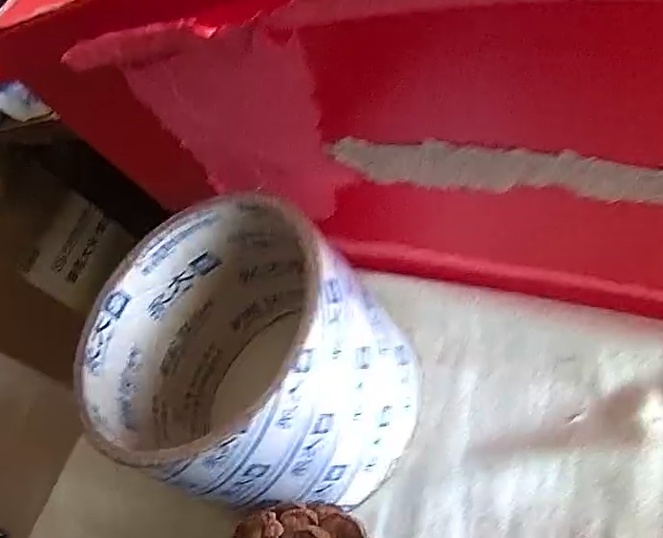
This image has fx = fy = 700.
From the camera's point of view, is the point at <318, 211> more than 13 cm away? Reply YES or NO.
YES
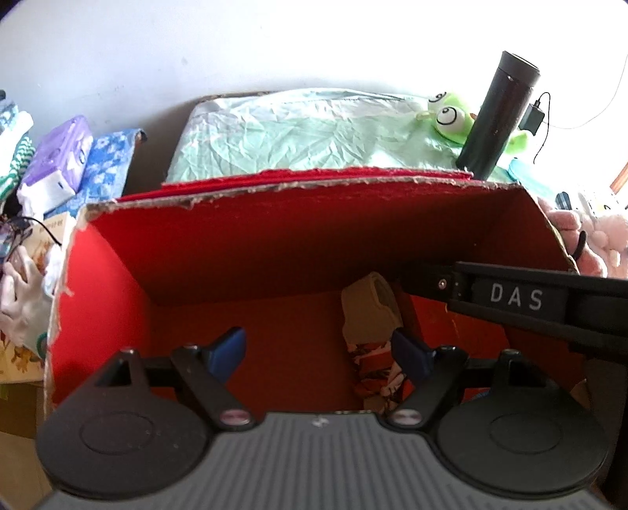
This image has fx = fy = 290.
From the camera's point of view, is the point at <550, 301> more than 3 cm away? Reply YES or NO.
YES
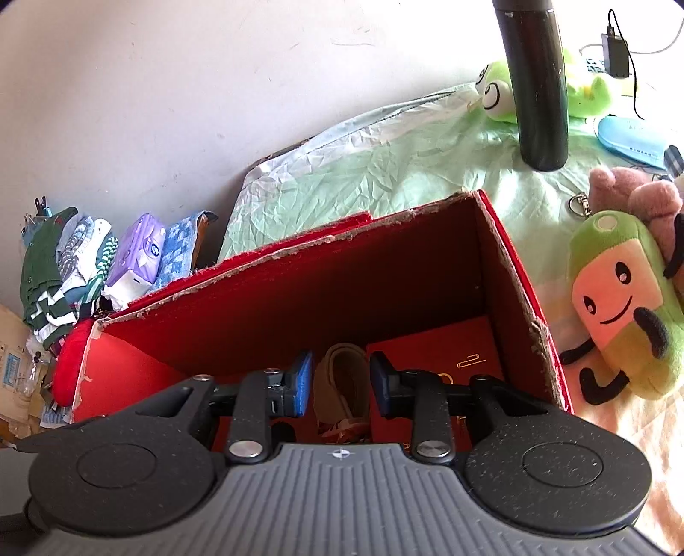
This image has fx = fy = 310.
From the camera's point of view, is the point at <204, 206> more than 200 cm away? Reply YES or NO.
NO
